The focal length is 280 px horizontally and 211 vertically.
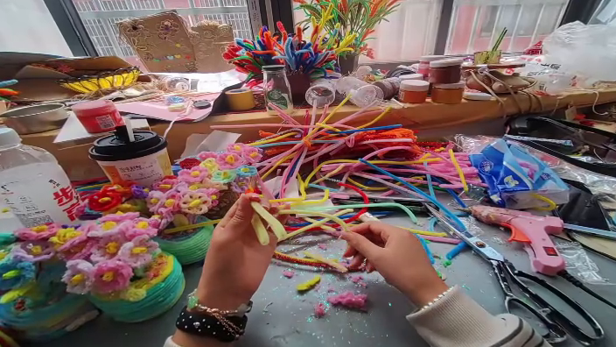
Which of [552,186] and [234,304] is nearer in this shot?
[234,304]

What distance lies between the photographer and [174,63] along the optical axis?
99.0 cm

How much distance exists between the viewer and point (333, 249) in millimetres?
389

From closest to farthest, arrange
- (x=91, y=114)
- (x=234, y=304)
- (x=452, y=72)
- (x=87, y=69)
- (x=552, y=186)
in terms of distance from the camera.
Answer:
1. (x=234, y=304)
2. (x=552, y=186)
3. (x=91, y=114)
4. (x=452, y=72)
5. (x=87, y=69)

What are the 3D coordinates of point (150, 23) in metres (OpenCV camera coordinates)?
(-0.561, -0.711, 0.903)

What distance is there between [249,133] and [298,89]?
0.20 m

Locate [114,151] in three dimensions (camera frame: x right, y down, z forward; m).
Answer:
(-0.242, -0.040, 0.351)

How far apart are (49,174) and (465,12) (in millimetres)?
1560

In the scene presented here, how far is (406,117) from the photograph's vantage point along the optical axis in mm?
566

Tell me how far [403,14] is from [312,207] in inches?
45.66

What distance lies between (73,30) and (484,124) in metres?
1.35

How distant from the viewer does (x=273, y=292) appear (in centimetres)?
33.6

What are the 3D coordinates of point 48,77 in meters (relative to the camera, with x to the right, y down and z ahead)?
(-0.810, -0.403, 0.835)

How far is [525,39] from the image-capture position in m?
1.18

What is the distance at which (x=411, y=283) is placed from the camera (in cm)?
25.8

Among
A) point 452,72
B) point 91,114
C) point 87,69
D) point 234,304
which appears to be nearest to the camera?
point 234,304

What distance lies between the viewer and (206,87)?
0.80 m

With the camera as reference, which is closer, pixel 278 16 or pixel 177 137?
pixel 177 137

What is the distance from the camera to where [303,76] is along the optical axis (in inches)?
23.85

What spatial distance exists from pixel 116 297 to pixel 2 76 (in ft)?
3.48

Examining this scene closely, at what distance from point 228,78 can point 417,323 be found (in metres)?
0.86

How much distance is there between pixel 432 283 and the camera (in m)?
0.26

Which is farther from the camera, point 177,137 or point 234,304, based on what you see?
point 177,137
